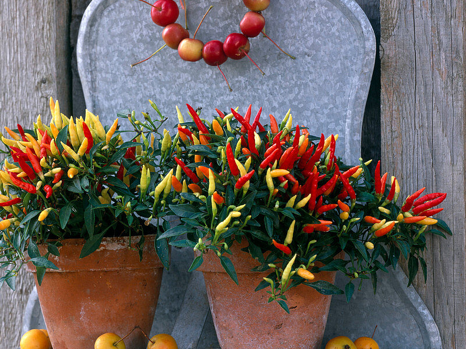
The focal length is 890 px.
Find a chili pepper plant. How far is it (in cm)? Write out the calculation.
Pixel: (291, 205)
Edges: (173, 167), (424, 246)
Size in pixels = √((424 - 173)² + (246 - 167)²) = 263 px
True size ≈ 24.3 cm
Depth = focal length · true size / size in pixels = 890 · 24.3 / 263 = 82.2 cm
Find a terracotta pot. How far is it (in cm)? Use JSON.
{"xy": [264, 319], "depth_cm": 83.4}
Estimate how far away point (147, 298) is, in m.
0.898
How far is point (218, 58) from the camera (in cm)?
96.7
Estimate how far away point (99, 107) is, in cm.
102.3
